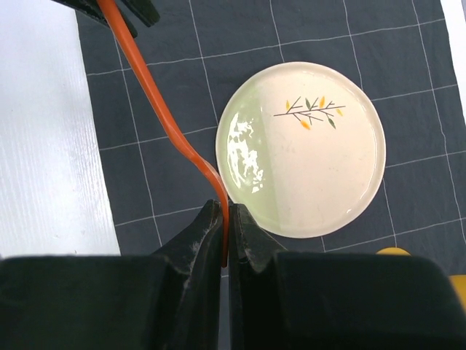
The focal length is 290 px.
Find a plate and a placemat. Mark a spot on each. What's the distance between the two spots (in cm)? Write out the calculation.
Plate: at (300, 142), depth ≈ 34.7 cm
Placemat: at (207, 45), depth ≈ 34.3 cm
Gap in the image plane ≈ 16.2 cm
Depth gap = 34.7 - 34.3 = 0.4 cm
Total distance = √(gap in the image plane² + depth gap²) = √(16.2² + 0.4²) = 16.2 cm
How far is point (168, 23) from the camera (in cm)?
33.8
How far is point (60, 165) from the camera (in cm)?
32.2
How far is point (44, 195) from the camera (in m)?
0.32
